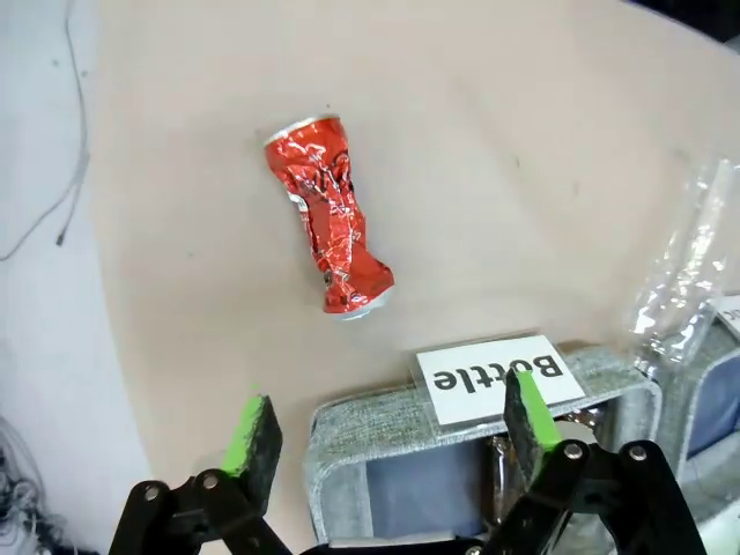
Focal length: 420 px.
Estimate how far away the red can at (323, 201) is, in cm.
24.6
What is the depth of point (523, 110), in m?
0.29
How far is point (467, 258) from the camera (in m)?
0.31
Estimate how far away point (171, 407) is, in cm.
29.9
